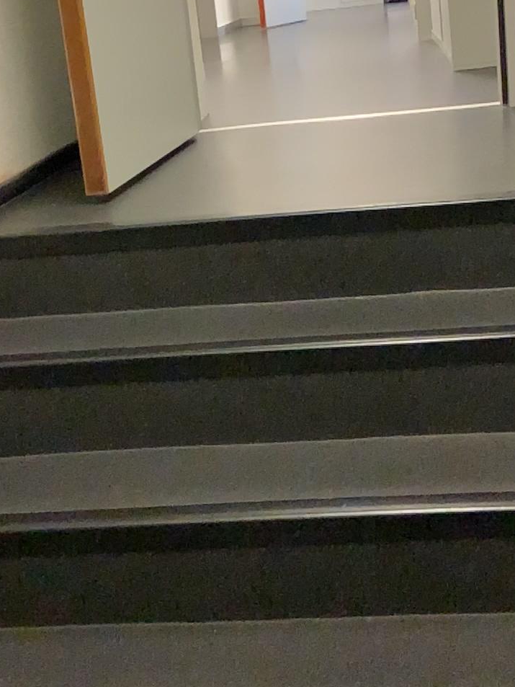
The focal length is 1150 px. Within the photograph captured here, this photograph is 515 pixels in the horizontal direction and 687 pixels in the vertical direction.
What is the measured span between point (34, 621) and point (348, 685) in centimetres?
52

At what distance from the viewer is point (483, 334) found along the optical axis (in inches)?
75.0

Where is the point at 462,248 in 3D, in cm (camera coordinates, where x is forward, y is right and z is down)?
(211, 38, -18)

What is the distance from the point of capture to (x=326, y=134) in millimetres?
2986

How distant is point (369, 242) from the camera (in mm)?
2127

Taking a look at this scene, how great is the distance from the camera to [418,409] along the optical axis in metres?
1.91

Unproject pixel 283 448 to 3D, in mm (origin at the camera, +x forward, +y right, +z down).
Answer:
(1904, 43, 169)

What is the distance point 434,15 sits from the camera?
15.2 feet

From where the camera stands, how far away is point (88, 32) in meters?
2.35

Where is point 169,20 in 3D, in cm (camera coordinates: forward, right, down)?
(296, -23, -85)

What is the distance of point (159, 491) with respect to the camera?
1833 millimetres

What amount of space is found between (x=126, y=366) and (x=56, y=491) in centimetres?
24

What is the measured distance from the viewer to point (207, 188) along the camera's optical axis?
2464 mm

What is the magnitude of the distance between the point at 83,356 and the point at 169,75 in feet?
3.92

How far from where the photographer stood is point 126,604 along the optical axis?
1800 mm
